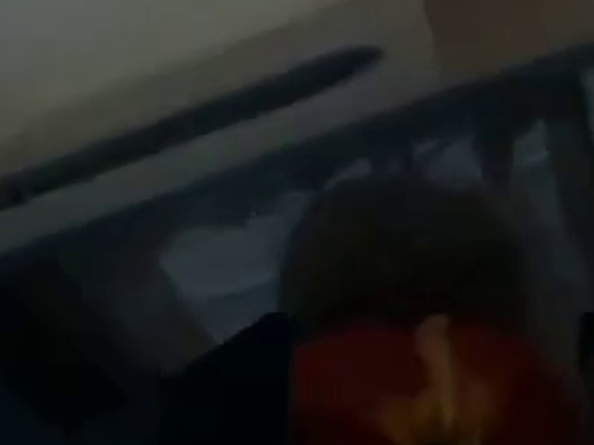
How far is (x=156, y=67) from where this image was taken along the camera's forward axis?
13.8cm

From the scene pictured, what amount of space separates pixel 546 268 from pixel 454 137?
0.141ft

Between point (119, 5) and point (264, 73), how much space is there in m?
0.03

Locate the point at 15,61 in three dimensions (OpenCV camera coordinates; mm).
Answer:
(-56, -32, 140)

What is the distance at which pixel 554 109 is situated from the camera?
0.437ft

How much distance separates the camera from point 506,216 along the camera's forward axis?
147mm

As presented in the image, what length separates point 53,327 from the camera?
17.0cm

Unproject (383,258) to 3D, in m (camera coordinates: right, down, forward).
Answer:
(0.021, 0.009, 0.154)

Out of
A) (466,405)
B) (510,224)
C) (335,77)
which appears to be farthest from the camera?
(510,224)

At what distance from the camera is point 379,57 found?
0.12 m

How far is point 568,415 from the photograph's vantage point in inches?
3.92

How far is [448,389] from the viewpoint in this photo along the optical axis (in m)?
0.10

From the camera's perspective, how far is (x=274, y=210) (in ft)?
0.49

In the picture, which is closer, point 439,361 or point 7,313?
point 439,361

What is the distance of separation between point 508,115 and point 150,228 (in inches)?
3.32

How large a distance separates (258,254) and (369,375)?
57mm

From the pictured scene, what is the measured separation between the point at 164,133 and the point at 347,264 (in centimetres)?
5.1

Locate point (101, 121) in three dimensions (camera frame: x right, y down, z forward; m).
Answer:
(-0.040, -0.021, 0.142)

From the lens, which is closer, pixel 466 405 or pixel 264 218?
pixel 466 405

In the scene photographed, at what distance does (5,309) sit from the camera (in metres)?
0.17

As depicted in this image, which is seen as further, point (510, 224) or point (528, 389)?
point (510, 224)

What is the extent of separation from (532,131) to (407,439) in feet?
0.24

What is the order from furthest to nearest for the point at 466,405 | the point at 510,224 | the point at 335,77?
the point at 510,224 → the point at 335,77 → the point at 466,405
